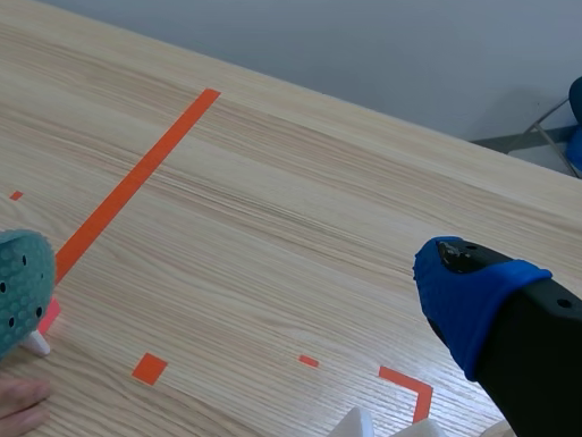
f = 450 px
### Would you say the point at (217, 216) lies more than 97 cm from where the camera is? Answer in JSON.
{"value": false}

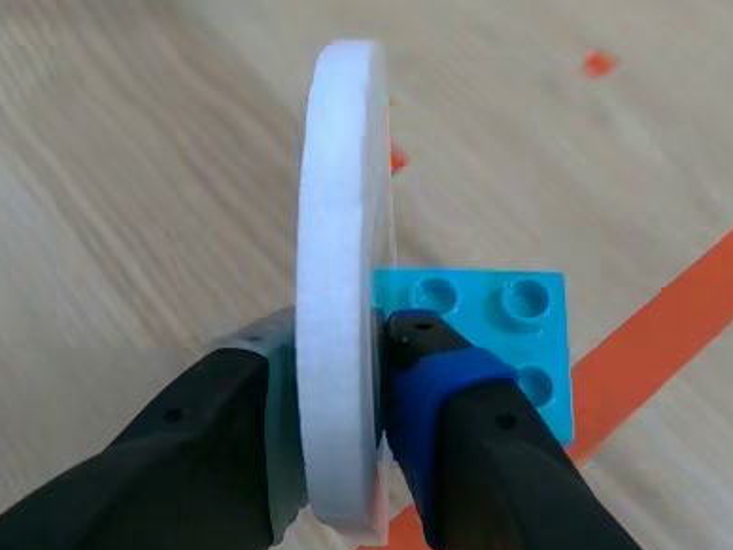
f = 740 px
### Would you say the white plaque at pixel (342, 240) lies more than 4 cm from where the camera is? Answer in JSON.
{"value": true}

